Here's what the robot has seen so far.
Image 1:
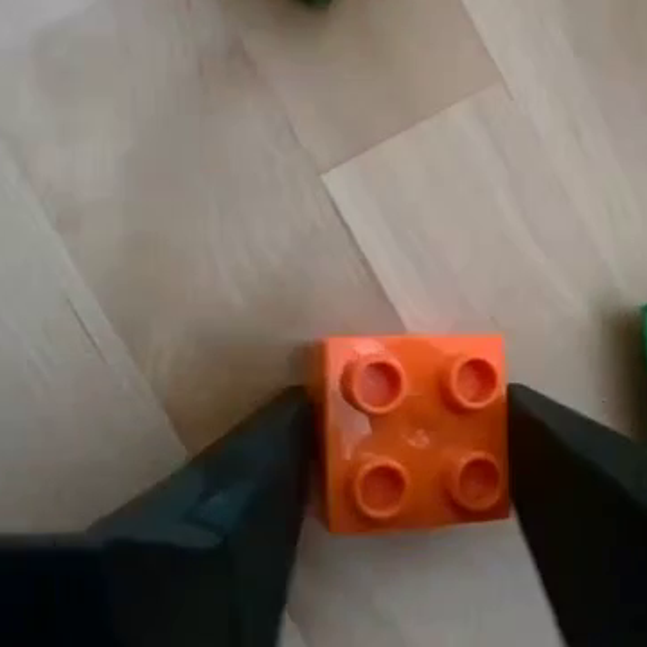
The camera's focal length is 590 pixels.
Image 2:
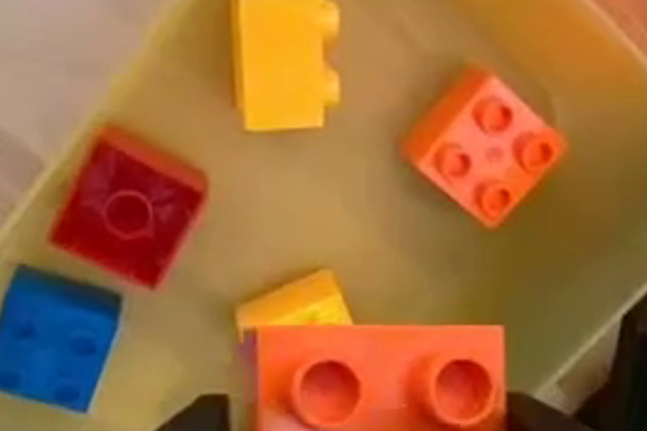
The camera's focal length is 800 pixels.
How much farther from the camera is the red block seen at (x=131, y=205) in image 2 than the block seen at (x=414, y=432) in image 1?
11.6 cm
